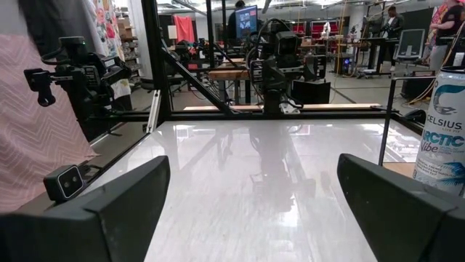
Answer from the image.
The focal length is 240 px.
Operator: In this image, how far are the gripper's fingertips from the tall can @ (439,169)? In millimetres, please.
Robot: 307 mm
